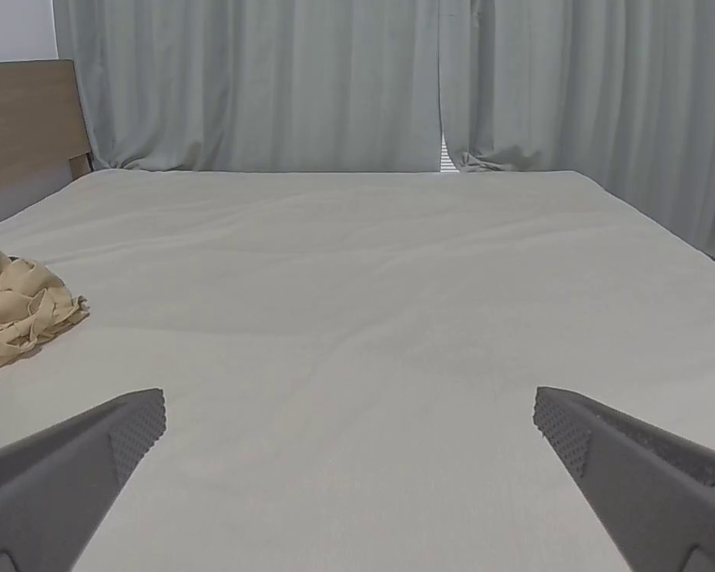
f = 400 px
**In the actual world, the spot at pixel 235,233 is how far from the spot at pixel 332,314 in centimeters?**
41.0 cm

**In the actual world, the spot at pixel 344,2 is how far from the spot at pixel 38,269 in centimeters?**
118.8 cm

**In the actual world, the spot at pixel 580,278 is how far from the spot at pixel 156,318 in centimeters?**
74.9 cm

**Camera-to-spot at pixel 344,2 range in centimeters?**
111.0 cm

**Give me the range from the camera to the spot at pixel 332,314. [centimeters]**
62.8 cm

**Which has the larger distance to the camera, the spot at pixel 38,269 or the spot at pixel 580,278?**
The spot at pixel 580,278

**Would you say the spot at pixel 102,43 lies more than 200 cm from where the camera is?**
Nope

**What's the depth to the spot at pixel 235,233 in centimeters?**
91.0 cm

